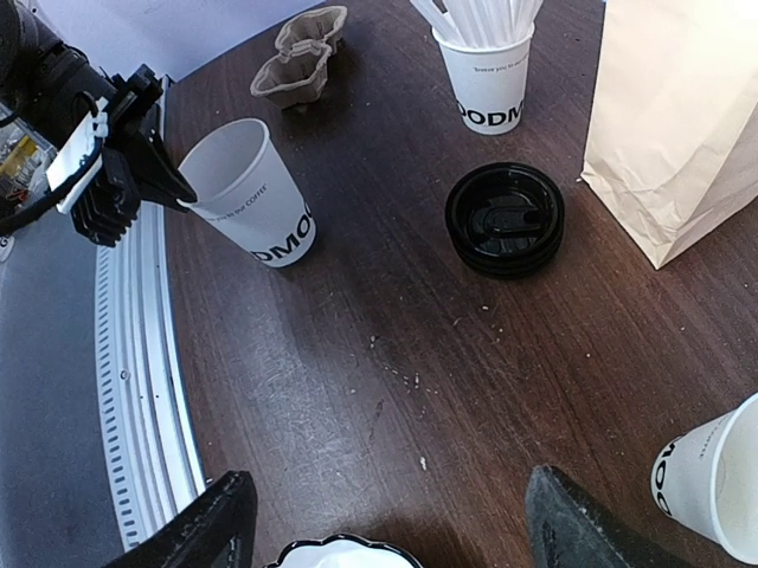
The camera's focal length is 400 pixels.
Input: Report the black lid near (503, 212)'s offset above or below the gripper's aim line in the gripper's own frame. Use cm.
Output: 1.6cm up
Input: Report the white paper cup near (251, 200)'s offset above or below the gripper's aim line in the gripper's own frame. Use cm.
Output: 3.1cm up
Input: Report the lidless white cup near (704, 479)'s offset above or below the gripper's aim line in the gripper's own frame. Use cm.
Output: 5.3cm down
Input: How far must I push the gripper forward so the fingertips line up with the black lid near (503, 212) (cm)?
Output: 23.4cm
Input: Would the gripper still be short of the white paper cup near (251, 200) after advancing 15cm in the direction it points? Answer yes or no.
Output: yes
